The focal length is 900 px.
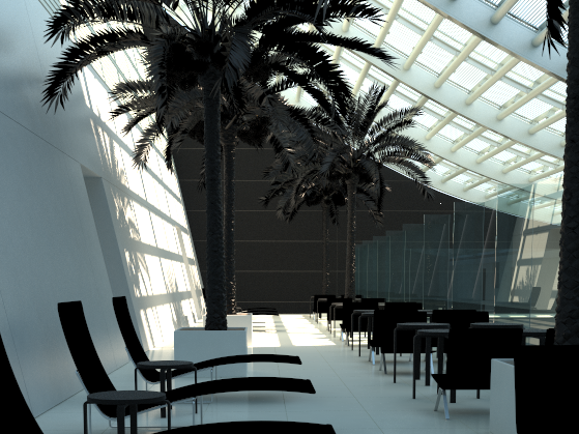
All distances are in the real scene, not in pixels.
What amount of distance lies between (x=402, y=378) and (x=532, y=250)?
2.53m

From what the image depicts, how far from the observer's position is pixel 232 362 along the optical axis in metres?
9.75

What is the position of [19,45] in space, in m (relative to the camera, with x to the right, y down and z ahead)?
(-3.56, -2.21, 12.63)

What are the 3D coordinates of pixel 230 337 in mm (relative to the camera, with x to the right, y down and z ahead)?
(-818, 1644, 12427)

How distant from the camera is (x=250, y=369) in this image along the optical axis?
13.5 meters

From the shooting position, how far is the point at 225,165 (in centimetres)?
1901

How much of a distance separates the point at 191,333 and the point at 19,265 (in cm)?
339

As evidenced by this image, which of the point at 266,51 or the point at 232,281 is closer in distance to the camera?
the point at 266,51

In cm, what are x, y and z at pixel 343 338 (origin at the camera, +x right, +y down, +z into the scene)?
(120, 267, 1999)

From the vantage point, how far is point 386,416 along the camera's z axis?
865 centimetres

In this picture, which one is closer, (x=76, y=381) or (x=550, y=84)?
(x=76, y=381)

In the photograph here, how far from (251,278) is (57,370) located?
27.7 m

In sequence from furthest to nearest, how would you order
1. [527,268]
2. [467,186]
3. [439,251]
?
[467,186]
[439,251]
[527,268]

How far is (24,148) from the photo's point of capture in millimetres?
11281

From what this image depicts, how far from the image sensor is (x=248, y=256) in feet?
124

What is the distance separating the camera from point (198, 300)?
32.9m

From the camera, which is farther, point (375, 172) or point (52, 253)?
point (375, 172)

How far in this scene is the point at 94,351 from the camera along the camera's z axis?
7.93 m

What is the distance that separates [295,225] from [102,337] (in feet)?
82.2

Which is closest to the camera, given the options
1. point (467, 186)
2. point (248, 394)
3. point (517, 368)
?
point (517, 368)

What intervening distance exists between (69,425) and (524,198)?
724 cm

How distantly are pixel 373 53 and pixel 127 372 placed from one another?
570 centimetres

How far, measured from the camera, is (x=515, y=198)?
1266 centimetres
